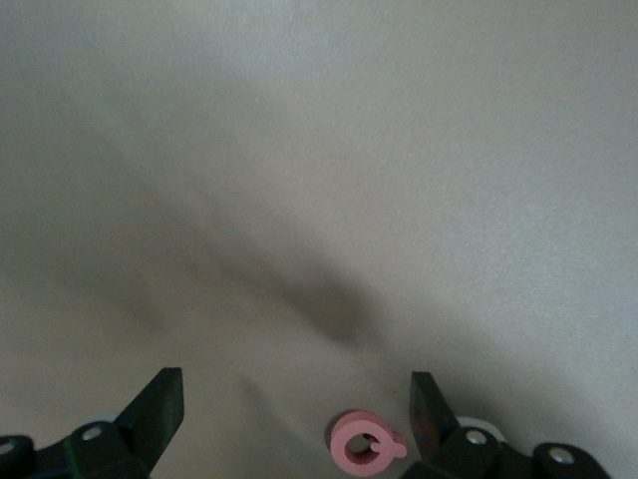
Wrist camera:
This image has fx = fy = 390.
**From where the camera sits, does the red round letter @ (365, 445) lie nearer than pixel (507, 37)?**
no

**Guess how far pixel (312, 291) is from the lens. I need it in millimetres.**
190 millimetres

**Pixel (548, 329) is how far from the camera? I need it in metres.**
0.188 metres

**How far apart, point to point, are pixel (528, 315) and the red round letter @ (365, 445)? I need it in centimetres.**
10.6 centimetres

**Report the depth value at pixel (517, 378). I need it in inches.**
7.6 inches

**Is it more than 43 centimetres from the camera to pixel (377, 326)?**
no

